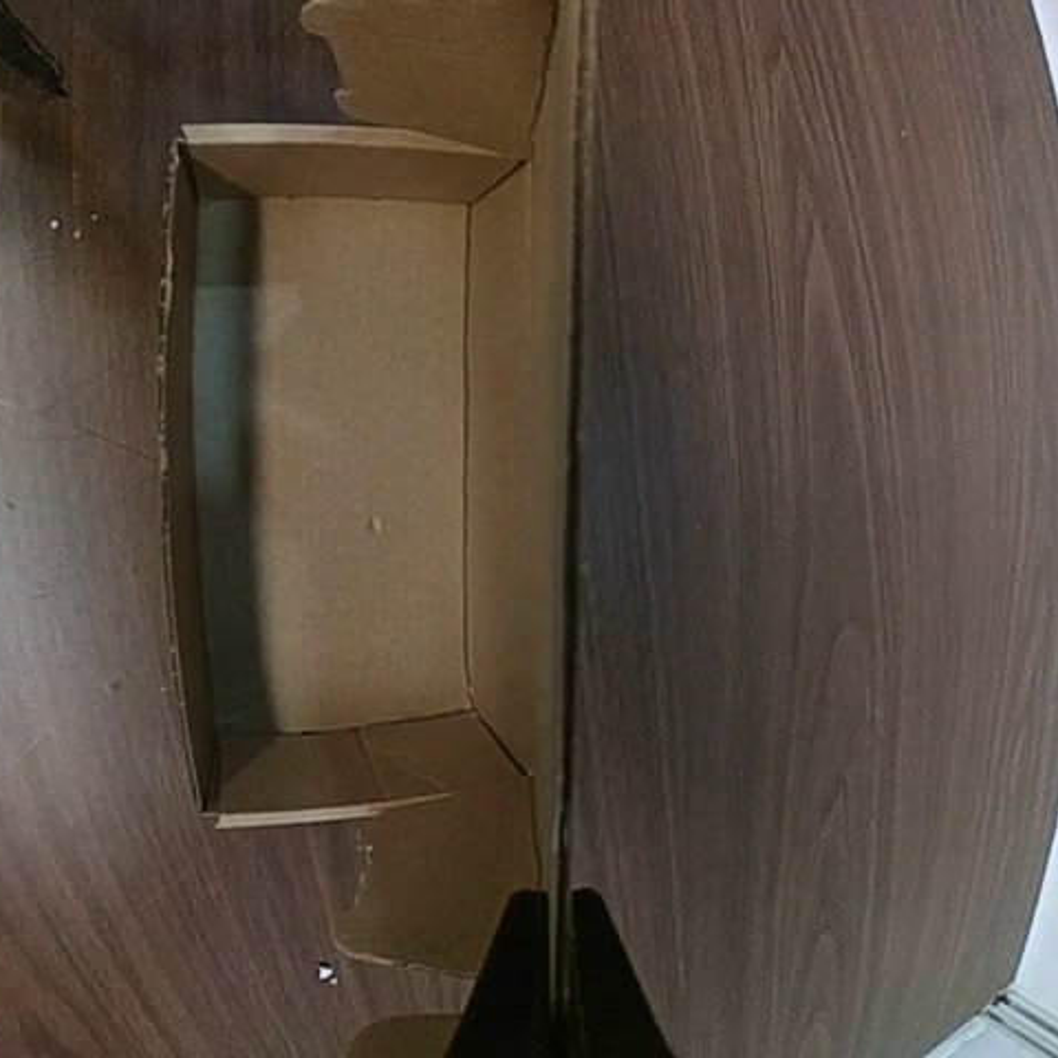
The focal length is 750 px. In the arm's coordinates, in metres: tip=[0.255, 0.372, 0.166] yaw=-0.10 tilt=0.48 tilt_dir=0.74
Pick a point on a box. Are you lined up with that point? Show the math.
Box: pixel (366, 358)
Spot straight below the gripper: (399, 670)
Offset right in the picture ≈ -0.009 m
Offset up in the picture ≈ 0.098 m
Picture right, in the arm's axes = (cos(yaw), sin(yaw)) = (cos(-0.10), sin(-0.10)) = (0.995, -0.100)
Picture up, in the arm's axes = (-sin(yaw), cos(yaw)) = (0.100, 0.995)
Move = offset right × picture right + offset up × picture up = -0.009 × (0.995, -0.100) + 0.098 × (0.100, 0.995) = (0.001, 0.098) m
New position = tip + move = (0.255, 0.372) + (0.001, 0.098) = (0.256, 0.470) m
Distance to move = √(0.001² + 0.098²) = 0.098 m
Lined up (within 0.02 m)? 0.098 ≥ 0.02, so no
